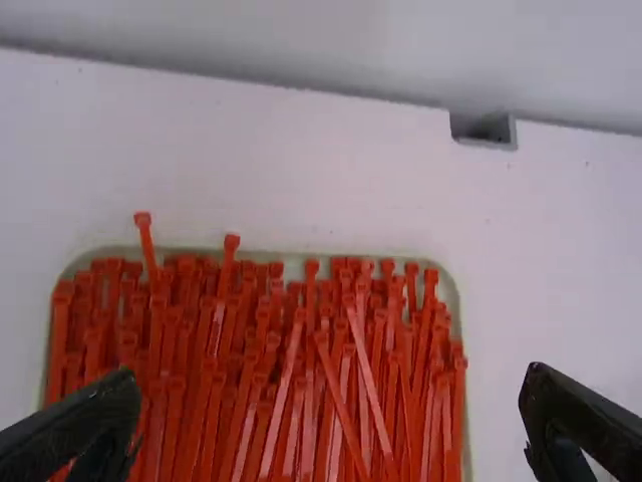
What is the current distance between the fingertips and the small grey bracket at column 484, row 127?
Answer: 350 millimetres
